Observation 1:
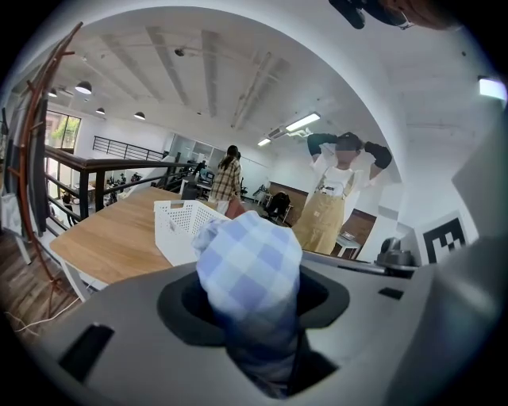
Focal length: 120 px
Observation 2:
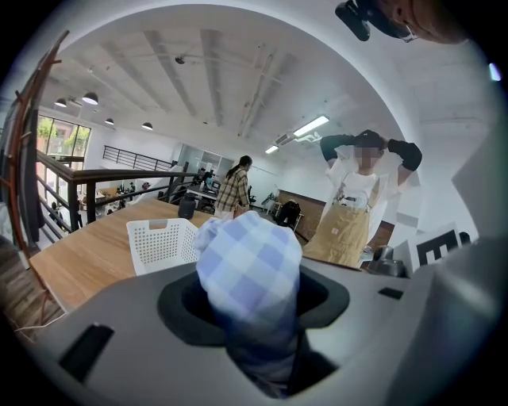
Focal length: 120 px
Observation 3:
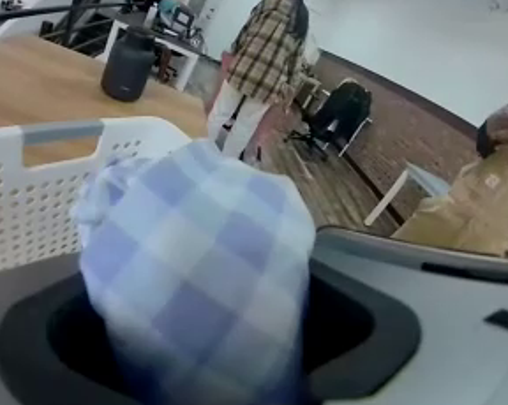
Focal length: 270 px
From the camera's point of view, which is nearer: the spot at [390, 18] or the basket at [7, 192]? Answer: basket at [7, 192]
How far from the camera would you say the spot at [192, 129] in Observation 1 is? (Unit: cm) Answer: 489
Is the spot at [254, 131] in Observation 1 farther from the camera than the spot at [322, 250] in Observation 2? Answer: yep
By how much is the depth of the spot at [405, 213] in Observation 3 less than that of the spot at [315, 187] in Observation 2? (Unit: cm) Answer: 71
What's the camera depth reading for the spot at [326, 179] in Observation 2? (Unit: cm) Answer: 353
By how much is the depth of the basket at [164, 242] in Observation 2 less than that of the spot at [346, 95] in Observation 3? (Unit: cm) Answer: 241
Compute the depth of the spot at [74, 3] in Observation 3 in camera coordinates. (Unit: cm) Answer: 104
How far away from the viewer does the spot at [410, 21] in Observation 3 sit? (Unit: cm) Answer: 327
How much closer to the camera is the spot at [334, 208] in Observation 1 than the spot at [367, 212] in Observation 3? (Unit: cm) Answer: 229
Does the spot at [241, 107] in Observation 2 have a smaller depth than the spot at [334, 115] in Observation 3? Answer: nope
